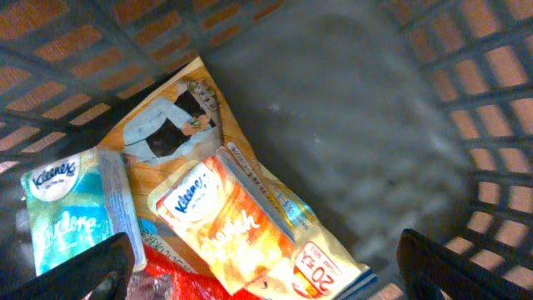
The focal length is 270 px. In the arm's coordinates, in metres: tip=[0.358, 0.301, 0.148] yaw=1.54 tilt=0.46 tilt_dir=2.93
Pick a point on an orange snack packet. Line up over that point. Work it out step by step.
Orange snack packet: at (250, 221)
Going straight down, the gripper lands at: (256, 208)
Error right in the image ~ -0.004 m
Error up in the image ~ -0.007 m
Image right, in the arm's axes = (cos(yaw), sin(yaw)) = (cos(1.54), sin(1.54)) = (0.031, 1.000)
Image up, in the arm's axes = (-sin(yaw), cos(yaw)) = (-1.000, 0.031)
Move = error right * image right + error up * image up = -0.004 * (0.031, 1.000) + (-0.007) * (-1.000, 0.031) = (0.007, -0.004) m
New position = tip + move = (0.358, 0.301) + (0.007, -0.004) = (0.365, 0.297) m
Distance to move = sqrt(0.007**2 + (-0.004)**2) = 0.008 m
Lined up before the move (within 0.02 m)? 0.008 < 0.02, so yes
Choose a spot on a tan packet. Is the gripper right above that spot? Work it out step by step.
Tan packet: at (171, 117)
Going straight down, the gripper lands at: (256, 208)
Error right in the image ~ -0.056 m
Error up in the image ~ 0.055 m
Image right, in the arm's axes = (cos(yaw), sin(yaw)) = (cos(1.54), sin(1.54)) = (0.031, 1.000)
Image up, in the arm's axes = (-sin(yaw), cos(yaw)) = (-1.000, 0.031)
Move = error right * image right + error up * image up = -0.056 * (0.031, 1.000) + 0.055 * (-1.000, 0.031) = (-0.057, -0.054) m
New position = tip + move = (0.358, 0.301) + (-0.057, -0.054) = (0.301, 0.247) m
Distance to move = sqrt((-0.057)**2 + (-0.054)**2) = 0.079 m
Lined up (within 0.02 m)? 0.079 >= 0.02, so no
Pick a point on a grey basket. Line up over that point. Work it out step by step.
Grey basket: at (486, 99)
Going straight down, the gripper lands at: (256, 208)
Error right in the image ~ 0.160 m
Error up in the image ~ 0.070 m
Image right, in the arm's axes = (cos(yaw), sin(yaw)) = (cos(1.54), sin(1.54)) = (0.031, 1.000)
Image up, in the arm's axes = (-sin(yaw), cos(yaw)) = (-1.000, 0.031)
Move = error right * image right + error up * image up = 0.160 * (0.031, 1.000) + 0.070 * (-1.000, 0.031) = (-0.065, 0.162) m
New position = tip + move = (0.358, 0.301) + (-0.065, 0.162) = (0.293, 0.463) m
Distance to move = sqrt((-0.065)**2 + 0.162**2) = 0.175 m
Lined up before the move (within 0.02 m)? 0.175 >= 0.02, so no
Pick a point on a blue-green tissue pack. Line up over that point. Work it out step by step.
Blue-green tissue pack: at (71, 207)
Going straight down, the gripper lands at: (256, 208)
Error right in the image ~ -0.101 m
Error up in the image ~ 0.002 m
Image right, in the arm's axes = (cos(yaw), sin(yaw)) = (cos(1.54), sin(1.54)) = (0.031, 1.000)
Image up, in the arm's axes = (-sin(yaw), cos(yaw)) = (-1.000, 0.031)
Move = error right * image right + error up * image up = -0.101 * (0.031, 1.000) + 0.002 * (-1.000, 0.031) = (-0.005, -0.101) m
New position = tip + move = (0.358, 0.301) + (-0.005, -0.101) = (0.353, 0.200) m
Distance to move = sqrt((-0.005)**2 + (-0.101)**2) = 0.101 m
Lined up before the move (within 0.02 m)? 0.101 >= 0.02, so no
